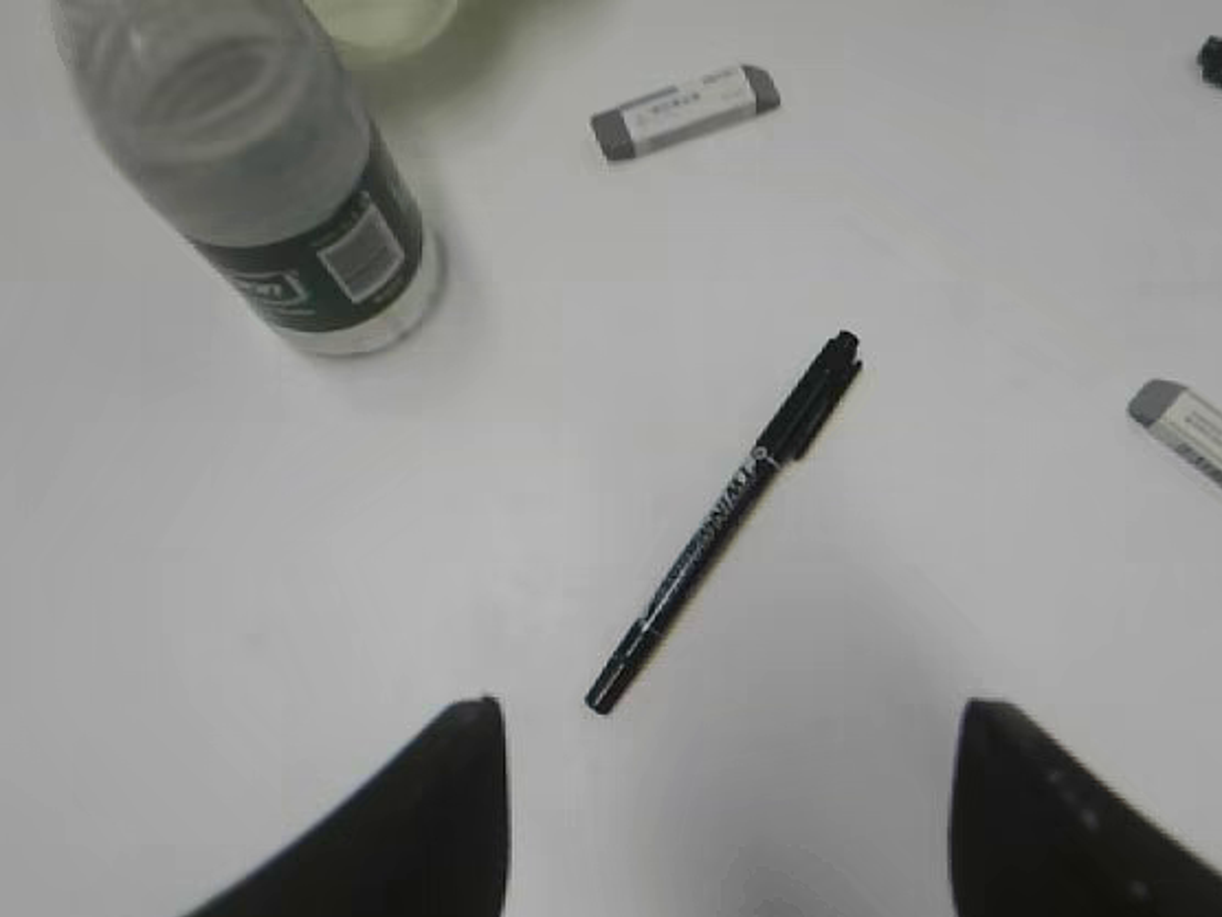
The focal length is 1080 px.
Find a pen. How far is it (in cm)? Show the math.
Position in the image: (783, 440)
Endpoints: (591, 708), (856, 341)
Span in the image = √((856 − 591)² + (708 − 341)²) = 453 px
True span ≈ 13.7 cm
Depth = focal length × true span / span in the image = 1080 × 13.7 / 453 = 32.7 cm
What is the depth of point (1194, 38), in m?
0.374
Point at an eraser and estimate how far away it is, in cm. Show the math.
Position in the image: (671, 115)
Endpoints: (599, 141), (771, 80)
Span in the image = √((771 − 599)² + (141 − 80)²) = 182 px
True span ≈ 6.2 cm
Depth = focal length × true span / span in the image = 1080 × 6.2 / 182 = 36.8 cm
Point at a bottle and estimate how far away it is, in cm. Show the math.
Position in the image: (223, 104)
Endpoints: (155, 208), (360, 97)
Span in the image = √((360 − 155)² + (208 − 97)²) = 233 px
True span ≈ 5.6 cm
Depth = focal length × true span / span in the image = 1080 × 5.6 / 233 = 26.0 cm
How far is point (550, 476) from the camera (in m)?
0.334
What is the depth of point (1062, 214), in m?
0.356
